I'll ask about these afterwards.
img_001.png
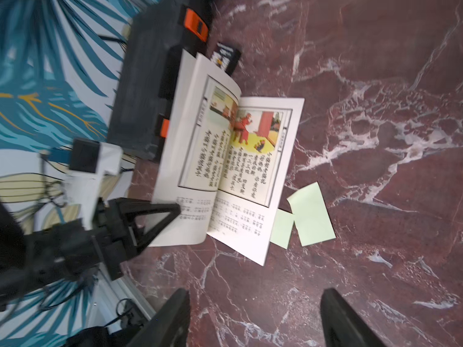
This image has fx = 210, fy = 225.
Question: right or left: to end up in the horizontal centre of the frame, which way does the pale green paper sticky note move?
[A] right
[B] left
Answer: B

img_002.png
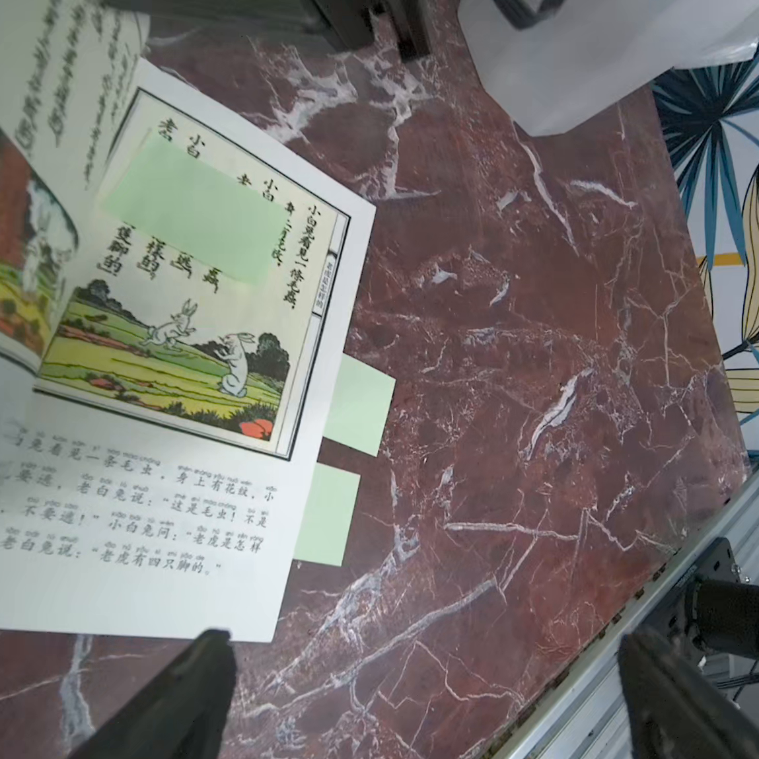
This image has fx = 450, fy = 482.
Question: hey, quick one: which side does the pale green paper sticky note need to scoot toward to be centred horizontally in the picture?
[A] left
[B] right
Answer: B

